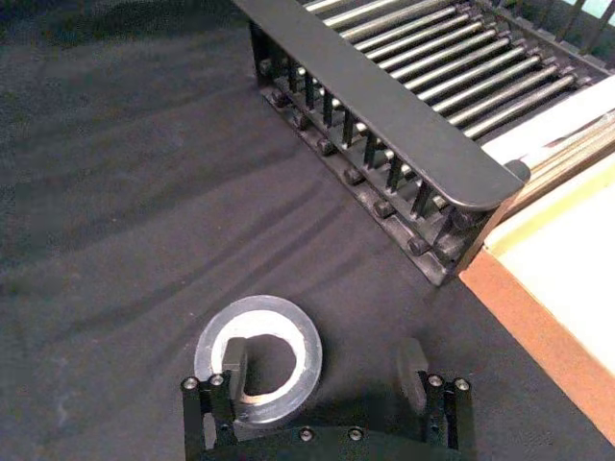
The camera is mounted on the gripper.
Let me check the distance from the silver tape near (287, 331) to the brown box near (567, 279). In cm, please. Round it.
The distance of the silver tape near (287, 331) from the brown box near (567, 279) is about 16 centimeters.
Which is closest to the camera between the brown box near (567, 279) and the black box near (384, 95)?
Weighing the brown box near (567, 279) against the black box near (384, 95) for camera distance, the nearer is the black box.
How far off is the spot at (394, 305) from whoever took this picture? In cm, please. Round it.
The spot at (394, 305) appears at a camera distance of 21 centimeters.
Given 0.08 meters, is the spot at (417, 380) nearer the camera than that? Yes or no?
No.
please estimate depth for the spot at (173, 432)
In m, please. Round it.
The spot at (173, 432) sits 0.18 meters from the camera.
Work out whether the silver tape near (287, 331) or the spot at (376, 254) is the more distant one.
Between the silver tape near (287, 331) and the spot at (376, 254), the object deeper in the scene is the spot at (376, 254).
